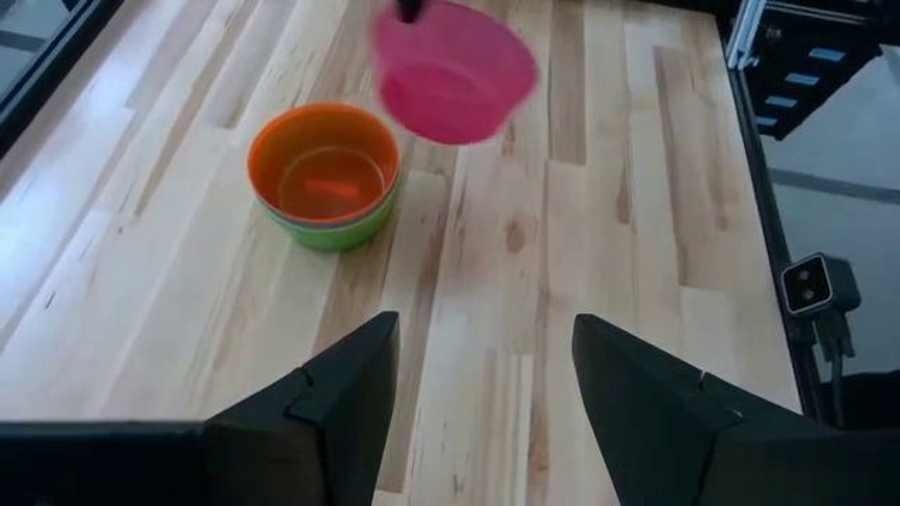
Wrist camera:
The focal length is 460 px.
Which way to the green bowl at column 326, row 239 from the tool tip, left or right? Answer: Left
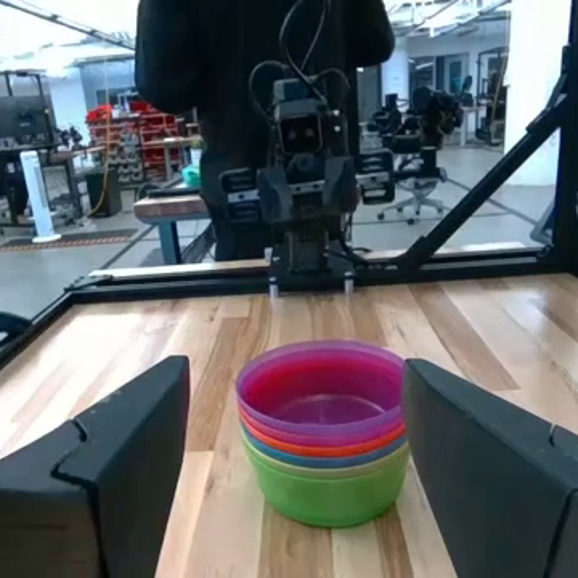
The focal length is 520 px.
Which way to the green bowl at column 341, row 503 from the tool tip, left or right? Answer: Right
